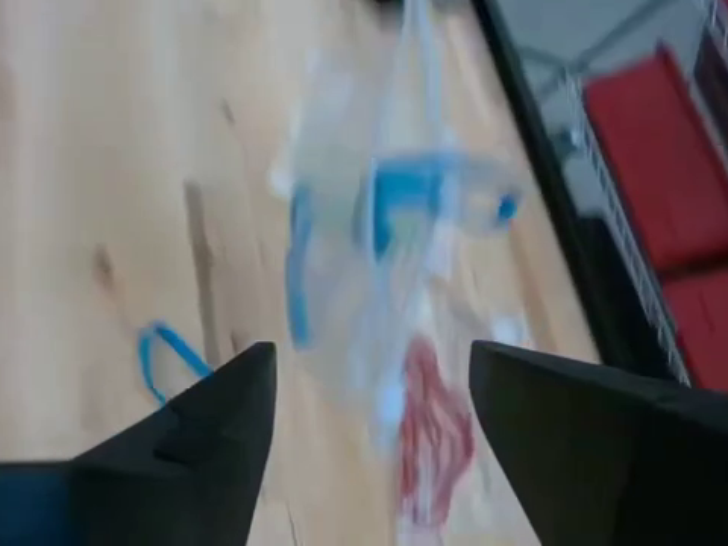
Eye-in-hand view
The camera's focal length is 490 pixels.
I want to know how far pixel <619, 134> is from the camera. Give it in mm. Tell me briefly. Relative to the camera, pixel <619, 134> sits at a depth of 1329 millimeters.
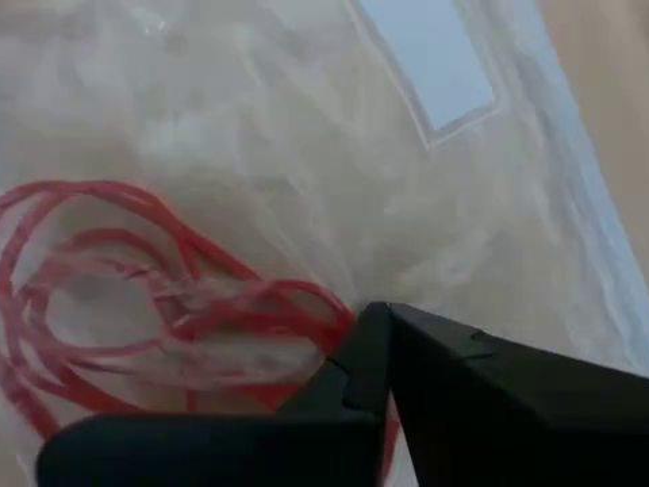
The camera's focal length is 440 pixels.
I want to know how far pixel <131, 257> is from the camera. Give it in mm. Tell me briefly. Relative to the camera, pixel <131, 257> sits at a depth of 91 millimeters.
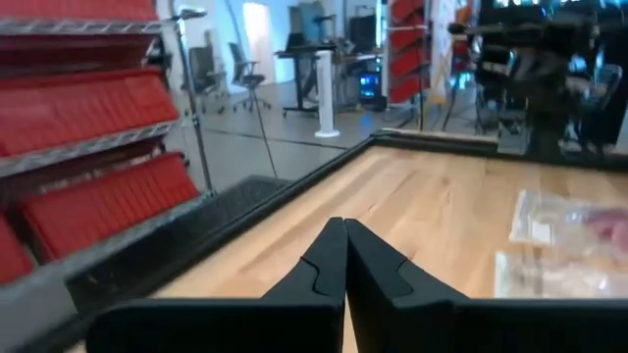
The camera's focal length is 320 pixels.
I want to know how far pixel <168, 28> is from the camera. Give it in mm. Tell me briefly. Relative to the camera, pixel <168, 28> sits at a depth of 1112 millimeters.
